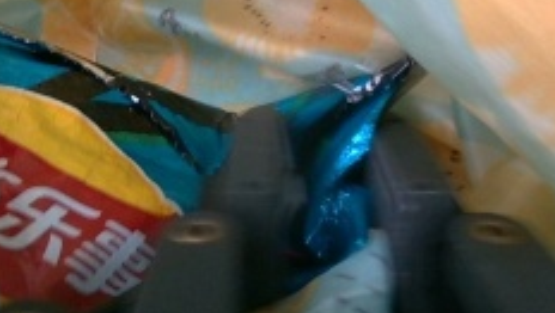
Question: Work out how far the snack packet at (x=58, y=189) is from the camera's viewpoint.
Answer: Close to 7.9cm.

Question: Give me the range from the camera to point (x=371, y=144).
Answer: That's 9.4cm.

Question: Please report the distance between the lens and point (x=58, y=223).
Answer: About 7.7cm.

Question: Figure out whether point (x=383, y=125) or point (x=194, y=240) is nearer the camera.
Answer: Pretty sure it's point (x=194, y=240).

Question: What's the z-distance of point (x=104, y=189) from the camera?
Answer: Around 8.1cm.

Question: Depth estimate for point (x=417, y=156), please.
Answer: Around 8.7cm.

